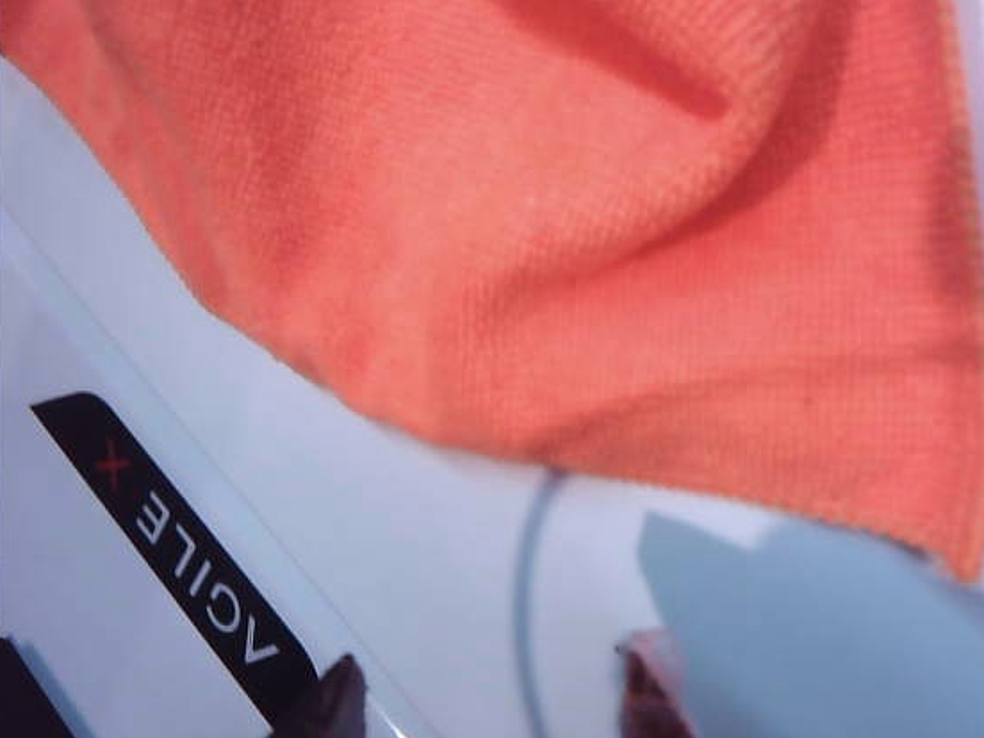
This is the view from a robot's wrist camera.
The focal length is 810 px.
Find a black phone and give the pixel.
I don't see the black phone anywhere in the frame.

